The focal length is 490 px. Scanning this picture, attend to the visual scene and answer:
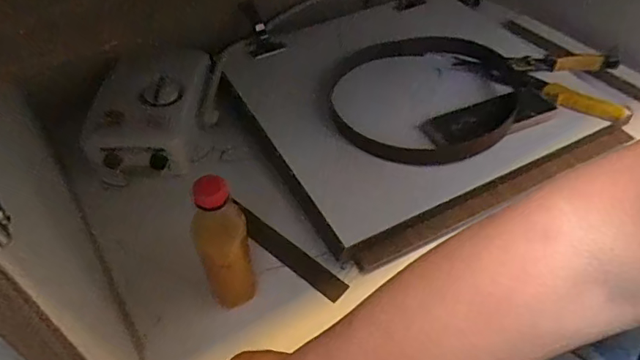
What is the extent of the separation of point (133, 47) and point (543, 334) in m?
0.580

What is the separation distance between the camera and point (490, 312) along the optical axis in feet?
0.868

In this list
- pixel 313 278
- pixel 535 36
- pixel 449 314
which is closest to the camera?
pixel 449 314

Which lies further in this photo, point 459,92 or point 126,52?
point 459,92

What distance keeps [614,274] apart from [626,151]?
60 mm

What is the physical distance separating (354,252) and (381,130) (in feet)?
0.794

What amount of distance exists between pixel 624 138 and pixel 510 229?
20.60 inches

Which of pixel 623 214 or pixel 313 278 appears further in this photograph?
pixel 313 278

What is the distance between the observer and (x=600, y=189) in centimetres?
23.4

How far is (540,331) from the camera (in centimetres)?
26.0

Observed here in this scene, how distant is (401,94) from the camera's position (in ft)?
2.447

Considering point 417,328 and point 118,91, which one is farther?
point 118,91

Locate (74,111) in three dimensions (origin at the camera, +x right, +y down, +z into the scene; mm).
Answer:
(-317, -88, 638)

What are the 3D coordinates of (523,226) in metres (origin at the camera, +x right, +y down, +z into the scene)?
(0.104, 0.024, 0.254)

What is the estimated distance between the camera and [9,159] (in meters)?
0.628

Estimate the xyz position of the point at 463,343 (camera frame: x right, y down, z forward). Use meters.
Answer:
(0.082, 0.094, 0.283)

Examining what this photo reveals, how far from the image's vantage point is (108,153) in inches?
25.79

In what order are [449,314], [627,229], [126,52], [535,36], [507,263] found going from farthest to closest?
[535,36] > [126,52] > [449,314] > [507,263] > [627,229]

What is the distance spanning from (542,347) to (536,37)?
2.458ft

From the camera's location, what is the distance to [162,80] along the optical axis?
0.656 m

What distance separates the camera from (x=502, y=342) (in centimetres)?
27.1

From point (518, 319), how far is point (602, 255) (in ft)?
0.182

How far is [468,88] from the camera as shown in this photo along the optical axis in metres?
0.744
